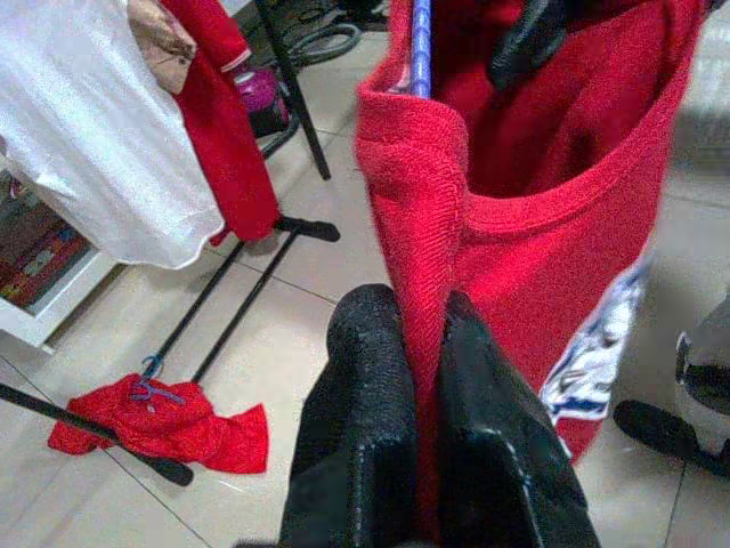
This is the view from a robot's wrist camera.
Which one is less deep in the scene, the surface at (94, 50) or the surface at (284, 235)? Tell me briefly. Looks like the surface at (94, 50).
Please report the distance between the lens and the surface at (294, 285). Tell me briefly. Estimated at 111.3 centimeters.
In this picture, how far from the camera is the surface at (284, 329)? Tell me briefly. About 105.1 centimeters from the camera.
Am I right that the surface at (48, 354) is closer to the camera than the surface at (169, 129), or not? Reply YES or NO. NO
